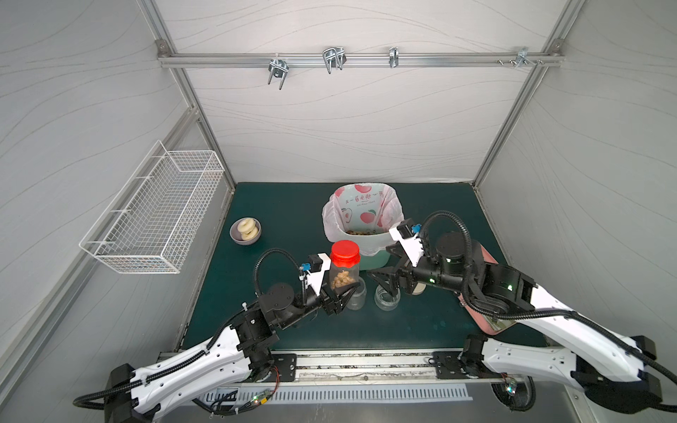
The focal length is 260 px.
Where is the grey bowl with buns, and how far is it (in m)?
(245, 231), 0.985 m
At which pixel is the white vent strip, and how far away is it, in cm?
(421, 393), 71.4 cm
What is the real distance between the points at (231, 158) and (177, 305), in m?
0.628
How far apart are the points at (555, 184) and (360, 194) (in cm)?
62.2
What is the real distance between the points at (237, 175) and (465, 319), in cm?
110.9
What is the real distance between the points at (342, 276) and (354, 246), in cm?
11.2
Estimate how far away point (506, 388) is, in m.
0.735
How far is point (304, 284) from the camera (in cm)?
56.0
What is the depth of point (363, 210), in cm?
93.7
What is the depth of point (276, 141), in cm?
108.3
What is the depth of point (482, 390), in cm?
72.0
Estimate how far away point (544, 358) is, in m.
0.537
